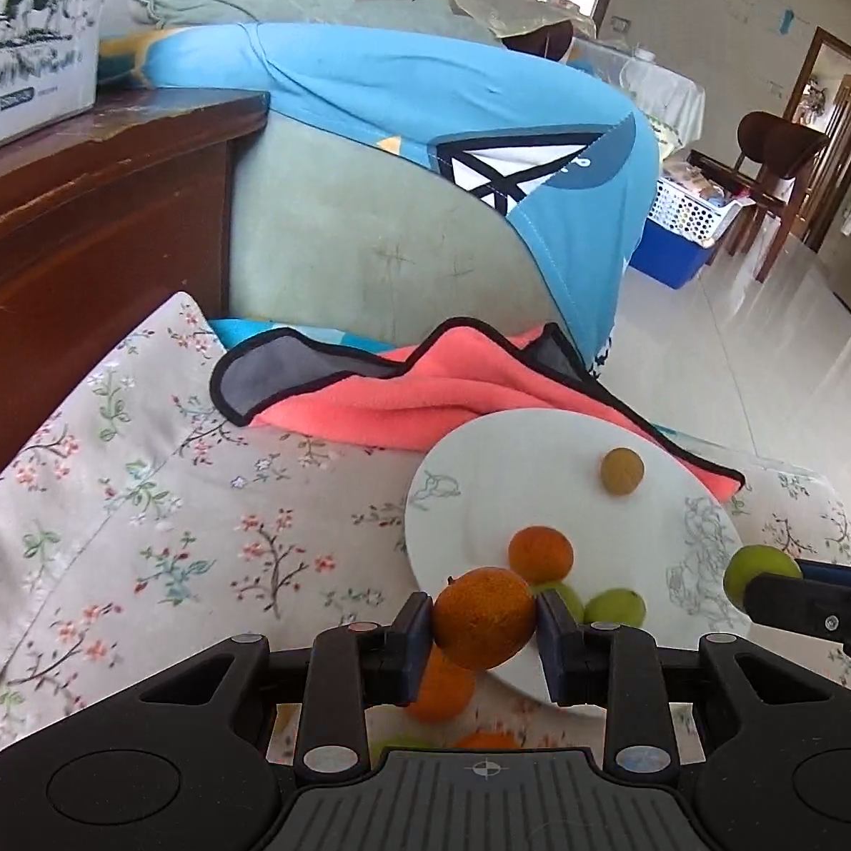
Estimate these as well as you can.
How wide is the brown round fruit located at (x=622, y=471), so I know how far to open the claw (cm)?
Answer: 2.8 centimetres
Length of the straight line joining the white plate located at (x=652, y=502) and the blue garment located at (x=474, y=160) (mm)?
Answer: 256 millimetres
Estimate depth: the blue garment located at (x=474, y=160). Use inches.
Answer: 12.3 inches
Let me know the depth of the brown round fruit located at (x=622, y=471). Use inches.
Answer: 12.4 inches
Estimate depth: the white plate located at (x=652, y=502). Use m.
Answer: 0.328 metres
